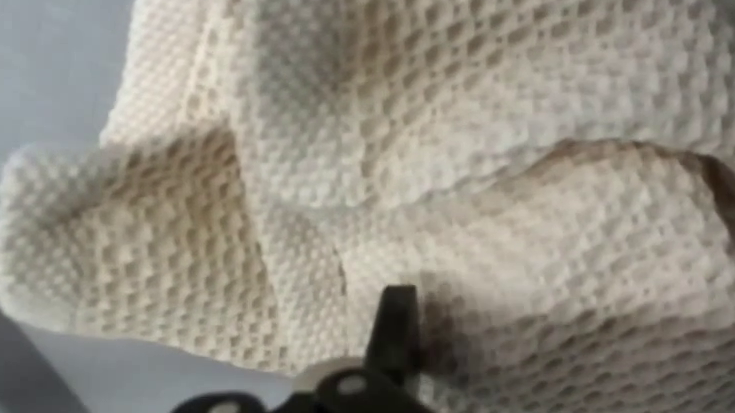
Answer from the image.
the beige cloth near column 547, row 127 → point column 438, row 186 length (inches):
1.0
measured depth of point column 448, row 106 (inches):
5.6
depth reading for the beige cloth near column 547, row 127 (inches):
5.2
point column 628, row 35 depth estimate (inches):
5.2
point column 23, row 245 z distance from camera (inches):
5.7
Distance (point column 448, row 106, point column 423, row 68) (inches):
0.3
